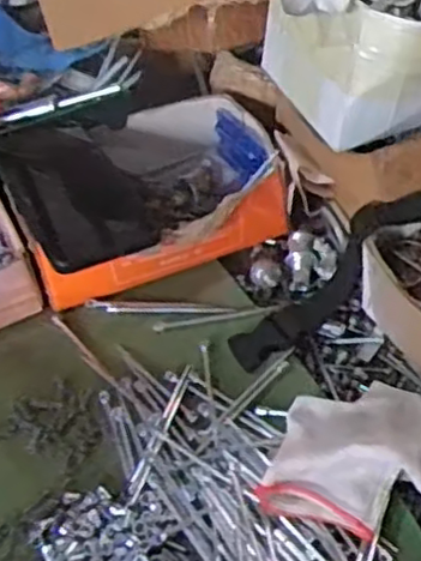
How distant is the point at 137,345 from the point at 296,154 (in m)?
0.18

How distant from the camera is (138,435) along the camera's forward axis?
48.1cm

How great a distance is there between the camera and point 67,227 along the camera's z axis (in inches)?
22.93

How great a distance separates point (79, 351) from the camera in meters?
0.54

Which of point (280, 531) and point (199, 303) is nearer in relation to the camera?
point (280, 531)

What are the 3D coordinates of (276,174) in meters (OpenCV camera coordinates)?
(0.048, -0.077, 0.564)

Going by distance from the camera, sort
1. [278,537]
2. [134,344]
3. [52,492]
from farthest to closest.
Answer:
1. [134,344]
2. [52,492]
3. [278,537]

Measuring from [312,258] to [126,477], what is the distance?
206mm

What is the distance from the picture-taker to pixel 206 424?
1.574 ft

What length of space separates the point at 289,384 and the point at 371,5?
9.17 inches

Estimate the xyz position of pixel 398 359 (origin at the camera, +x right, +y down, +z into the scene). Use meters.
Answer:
(0.120, 0.050, 0.504)

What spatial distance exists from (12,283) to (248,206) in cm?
17.4

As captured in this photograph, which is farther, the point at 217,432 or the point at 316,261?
the point at 316,261

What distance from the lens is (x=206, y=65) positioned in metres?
0.73

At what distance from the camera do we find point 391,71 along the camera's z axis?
439mm

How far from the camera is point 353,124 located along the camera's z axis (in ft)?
1.55

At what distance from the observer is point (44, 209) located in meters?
0.59

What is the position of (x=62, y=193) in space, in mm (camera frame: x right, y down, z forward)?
(-112, -66, 596)

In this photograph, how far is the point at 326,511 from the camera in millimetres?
421

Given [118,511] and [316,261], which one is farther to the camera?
[316,261]

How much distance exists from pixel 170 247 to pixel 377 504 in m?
0.23

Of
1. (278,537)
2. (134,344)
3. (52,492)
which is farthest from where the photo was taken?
(134,344)

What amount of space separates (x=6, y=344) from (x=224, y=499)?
20.7 cm
